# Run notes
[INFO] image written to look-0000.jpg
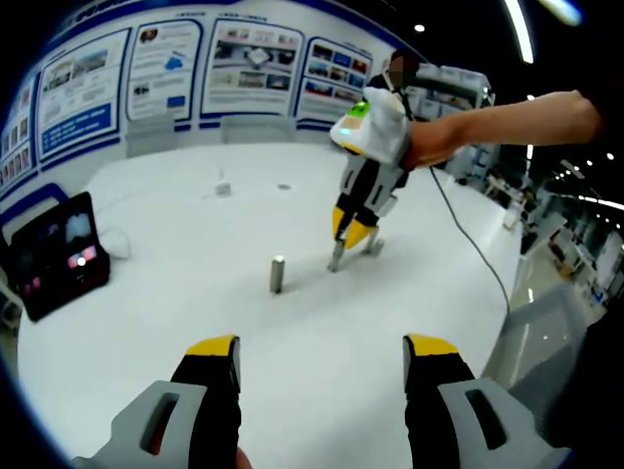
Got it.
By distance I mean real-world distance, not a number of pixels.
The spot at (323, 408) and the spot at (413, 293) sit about 230 mm from each other.
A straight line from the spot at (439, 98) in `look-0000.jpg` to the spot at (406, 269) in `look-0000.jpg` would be 3864 mm long.
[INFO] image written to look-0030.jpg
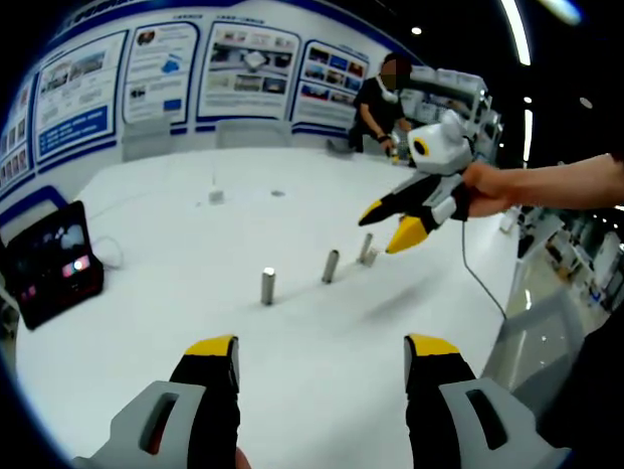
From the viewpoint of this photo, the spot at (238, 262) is 322 mm away.
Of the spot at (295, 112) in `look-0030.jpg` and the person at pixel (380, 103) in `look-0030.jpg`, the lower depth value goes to the person at pixel (380, 103) in `look-0030.jpg`.
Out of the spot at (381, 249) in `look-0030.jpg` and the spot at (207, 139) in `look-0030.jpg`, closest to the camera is the spot at (381, 249) in `look-0030.jpg`.
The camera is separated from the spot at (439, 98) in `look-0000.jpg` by 2622 mm.
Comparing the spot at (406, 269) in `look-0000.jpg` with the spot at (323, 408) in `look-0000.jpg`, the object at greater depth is the spot at (406, 269) in `look-0000.jpg`.
